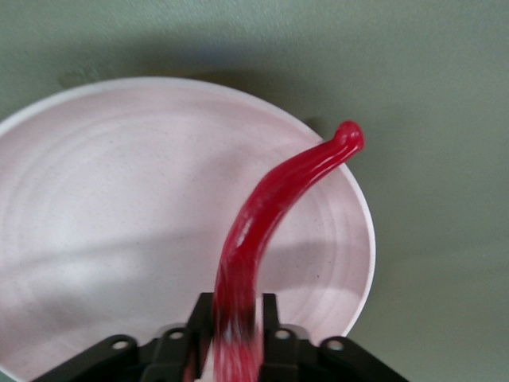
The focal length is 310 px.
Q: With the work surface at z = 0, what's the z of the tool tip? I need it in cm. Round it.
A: 2 centimeters
